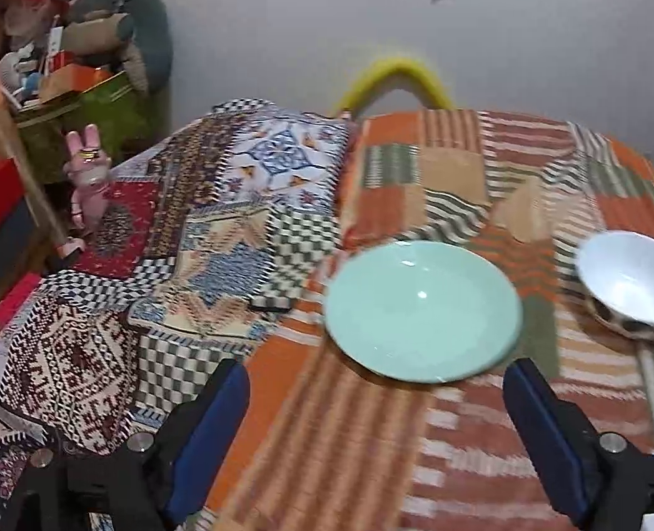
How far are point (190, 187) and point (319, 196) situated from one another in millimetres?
232

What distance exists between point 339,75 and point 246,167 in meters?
0.898

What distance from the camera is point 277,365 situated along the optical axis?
34.5 cm

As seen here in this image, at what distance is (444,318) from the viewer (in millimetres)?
343

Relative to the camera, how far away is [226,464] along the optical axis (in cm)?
26.8

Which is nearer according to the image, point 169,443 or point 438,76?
point 169,443

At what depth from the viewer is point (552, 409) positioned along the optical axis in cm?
7.3

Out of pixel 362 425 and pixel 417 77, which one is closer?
pixel 362 425

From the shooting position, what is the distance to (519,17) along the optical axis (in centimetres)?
104.5

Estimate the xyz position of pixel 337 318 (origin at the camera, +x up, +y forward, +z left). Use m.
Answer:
(-0.048, 0.344, -0.009)

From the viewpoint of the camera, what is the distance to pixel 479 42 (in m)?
1.140

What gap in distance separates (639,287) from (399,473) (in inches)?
12.90

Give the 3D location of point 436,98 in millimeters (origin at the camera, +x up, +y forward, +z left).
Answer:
(624, 1289, -394)

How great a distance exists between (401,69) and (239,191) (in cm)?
95.6

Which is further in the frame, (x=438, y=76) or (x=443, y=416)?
(x=438, y=76)

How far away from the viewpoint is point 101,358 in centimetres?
44.7

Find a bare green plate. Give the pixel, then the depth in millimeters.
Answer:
(422, 311), 354 millimeters

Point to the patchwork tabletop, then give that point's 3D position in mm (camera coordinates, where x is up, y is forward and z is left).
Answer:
(440, 483), at (-151, 226, -74)

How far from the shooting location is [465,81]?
1253 millimetres
